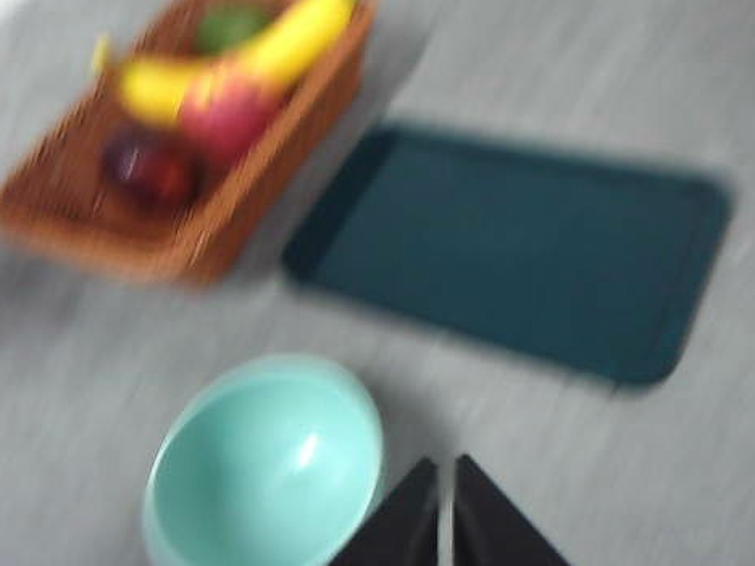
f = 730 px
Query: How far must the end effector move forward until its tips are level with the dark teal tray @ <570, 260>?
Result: 32.5 centimetres.
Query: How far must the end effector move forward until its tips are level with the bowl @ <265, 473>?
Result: 24.7 centimetres.
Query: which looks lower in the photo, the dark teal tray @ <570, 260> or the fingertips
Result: The fingertips.
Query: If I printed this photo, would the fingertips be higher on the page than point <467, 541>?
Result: Yes.
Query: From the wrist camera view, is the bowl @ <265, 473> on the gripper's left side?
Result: Yes.
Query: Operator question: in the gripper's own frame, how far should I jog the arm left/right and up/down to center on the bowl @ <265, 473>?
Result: Left: 10.1 centimetres, down: 16.6 centimetres.
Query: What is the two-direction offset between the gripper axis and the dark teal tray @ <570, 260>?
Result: Right: 7.9 centimetres, down: 6.4 centimetres.
